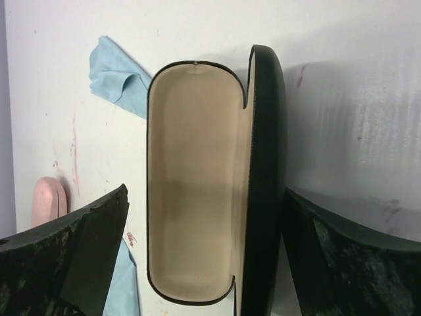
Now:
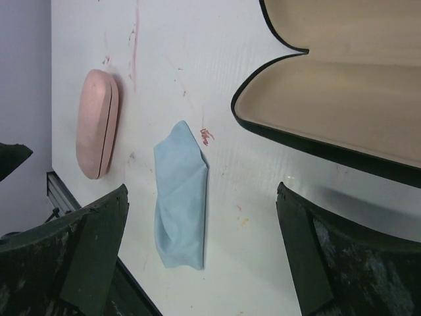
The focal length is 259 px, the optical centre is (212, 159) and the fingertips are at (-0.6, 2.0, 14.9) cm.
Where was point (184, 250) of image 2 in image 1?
out of view
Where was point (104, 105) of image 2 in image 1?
[52, 209]
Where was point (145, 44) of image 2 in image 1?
[82, 156]
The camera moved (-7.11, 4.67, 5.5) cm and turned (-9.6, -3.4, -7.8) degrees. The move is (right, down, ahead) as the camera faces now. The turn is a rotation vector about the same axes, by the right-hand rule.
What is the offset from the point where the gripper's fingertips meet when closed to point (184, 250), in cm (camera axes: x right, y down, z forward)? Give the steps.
Same point in image 1: out of view, so can't triangulate
Depth by eye ≈ 26.5 cm
Right of the camera = (x - centre x) * depth / focal length = (184 - 212) * 26.5 / 259 = -2.9 cm
Down from the camera = (y - centre y) * depth / focal length = (250 - 159) * 26.5 / 259 = 9.3 cm
Offset = (right, down, depth) - fingertips = (-2.9, 9.3, 26.5) - (-0.6, 2.0, 14.9) = (-2.3, 7.3, 11.6) cm
If I closed now, would that point be between the fingertips? no
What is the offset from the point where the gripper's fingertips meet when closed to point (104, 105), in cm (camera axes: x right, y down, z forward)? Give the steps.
Same point in image 1: (52, 209)
Lens distortion: small
Corrected for the turn = (52, 209) rotated by (9.6, 3.4, 7.8) degrees = (72, 144)
Disparity in y = 144 - 105 = 39 px
Pixels from centre = 144 - 159 = -15 px
Depth = (focal length * move down - pixels from centre * move ahead) / disparity = (259 * 4.67 - (-15) * 5.5) / 39 = (1209.53 - (-82.5)) / 39 = 1292.03 / 39 = 33.1 cm
Right of the camera = (x - centre x) * depth / focal length = (104 - 212) * 33.1 / 259 = -13.8 cm
Down from the camera = (y - centre y) * depth / focal length = (105 - 159) * 33.1 / 259 = -6.9 cm
Offset = (right, down, depth) - fingertips = (-13.8, -6.9, 33.1) - (-0.6, 2.0, 14.9) = (-13.2, -8.9, 18.2) cm
If I closed now, would that point be between the fingertips? no
